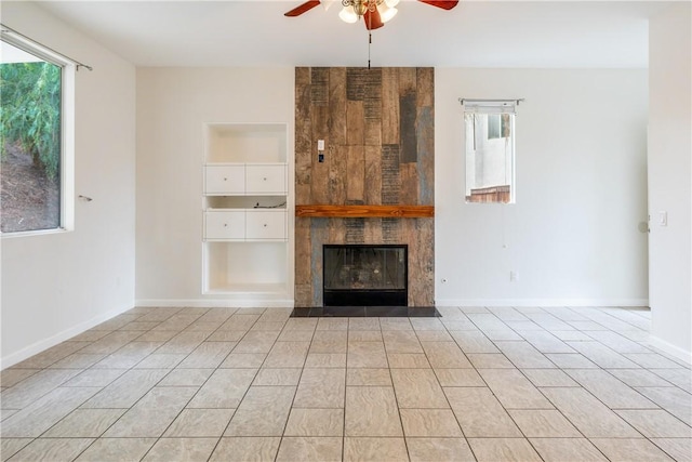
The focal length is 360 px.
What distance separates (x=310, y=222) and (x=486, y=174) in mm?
2174

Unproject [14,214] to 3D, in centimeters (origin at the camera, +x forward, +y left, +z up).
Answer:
(274, 254, 12)

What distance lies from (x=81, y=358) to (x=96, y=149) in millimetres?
2014

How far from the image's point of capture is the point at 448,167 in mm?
4223

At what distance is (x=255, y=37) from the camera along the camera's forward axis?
3.43m

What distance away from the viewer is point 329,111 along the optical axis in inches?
163

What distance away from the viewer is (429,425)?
6.02 feet

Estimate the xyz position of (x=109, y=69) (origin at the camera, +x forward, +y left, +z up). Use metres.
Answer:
(3.74, 2.47, 1.68)

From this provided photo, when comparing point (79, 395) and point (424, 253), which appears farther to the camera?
point (424, 253)

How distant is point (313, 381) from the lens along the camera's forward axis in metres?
2.32

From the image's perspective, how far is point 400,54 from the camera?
382 centimetres

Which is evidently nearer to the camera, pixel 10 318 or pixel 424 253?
pixel 10 318

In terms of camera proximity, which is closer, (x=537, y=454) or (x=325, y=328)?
(x=537, y=454)

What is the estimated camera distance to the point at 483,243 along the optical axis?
13.9 feet

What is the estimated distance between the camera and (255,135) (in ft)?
14.8

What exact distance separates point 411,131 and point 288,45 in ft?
5.32

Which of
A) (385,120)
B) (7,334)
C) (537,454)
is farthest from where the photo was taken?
(385,120)

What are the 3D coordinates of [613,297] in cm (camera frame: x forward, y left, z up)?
(422, -316, -78)

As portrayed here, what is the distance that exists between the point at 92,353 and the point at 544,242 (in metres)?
4.63

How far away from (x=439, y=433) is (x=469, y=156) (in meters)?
3.31

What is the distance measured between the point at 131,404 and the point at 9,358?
130 centimetres

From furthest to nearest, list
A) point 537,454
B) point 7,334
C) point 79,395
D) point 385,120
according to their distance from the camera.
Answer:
point 385,120 → point 7,334 → point 79,395 → point 537,454

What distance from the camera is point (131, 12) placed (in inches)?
118
